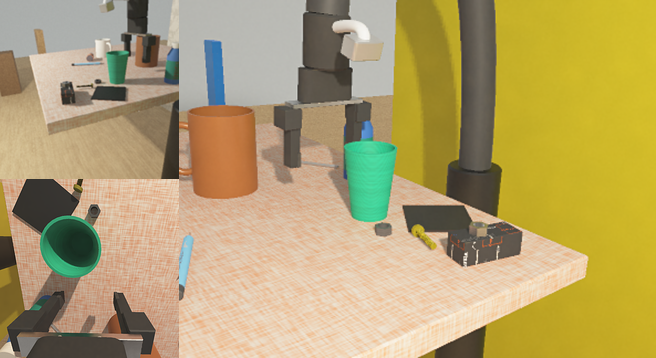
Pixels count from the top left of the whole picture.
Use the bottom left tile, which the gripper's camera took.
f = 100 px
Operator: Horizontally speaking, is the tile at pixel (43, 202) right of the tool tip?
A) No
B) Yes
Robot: A)
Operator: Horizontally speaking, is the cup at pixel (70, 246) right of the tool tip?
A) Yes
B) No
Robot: B)
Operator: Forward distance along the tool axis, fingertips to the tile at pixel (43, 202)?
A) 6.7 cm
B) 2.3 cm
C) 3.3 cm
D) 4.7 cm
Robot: D)
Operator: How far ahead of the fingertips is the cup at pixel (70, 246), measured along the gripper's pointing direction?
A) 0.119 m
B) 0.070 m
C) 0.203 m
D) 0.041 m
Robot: D)
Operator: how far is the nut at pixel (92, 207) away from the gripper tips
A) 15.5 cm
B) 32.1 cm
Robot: A)
